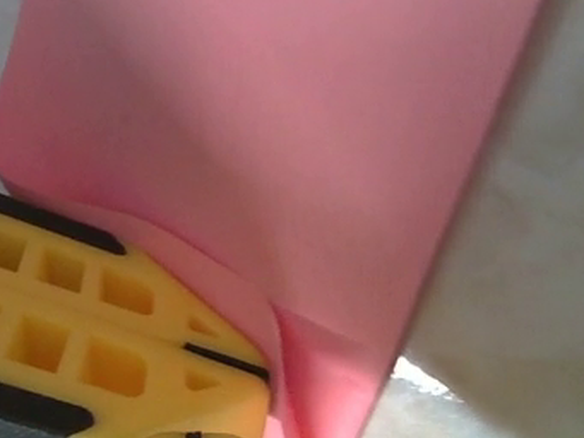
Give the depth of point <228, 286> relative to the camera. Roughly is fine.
12 cm.

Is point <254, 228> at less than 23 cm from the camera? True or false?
True.

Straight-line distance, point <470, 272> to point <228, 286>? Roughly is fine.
4 cm.

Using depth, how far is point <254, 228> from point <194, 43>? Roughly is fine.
3 cm.

